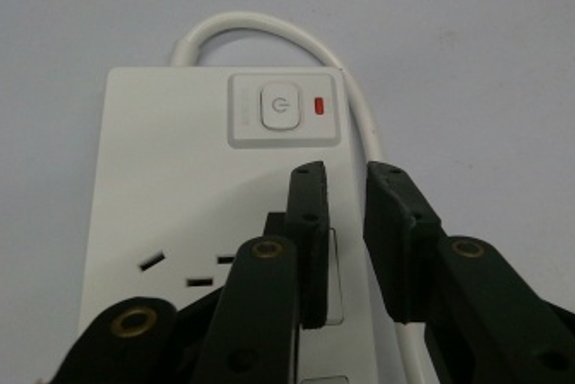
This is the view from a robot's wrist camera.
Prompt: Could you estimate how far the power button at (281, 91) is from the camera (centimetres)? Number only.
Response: 13.1

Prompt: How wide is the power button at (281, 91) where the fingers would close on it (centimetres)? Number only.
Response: 1.3

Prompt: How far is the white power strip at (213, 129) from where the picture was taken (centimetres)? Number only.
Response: 12.7

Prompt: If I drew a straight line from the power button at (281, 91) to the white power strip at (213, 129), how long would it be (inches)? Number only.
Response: 1.1

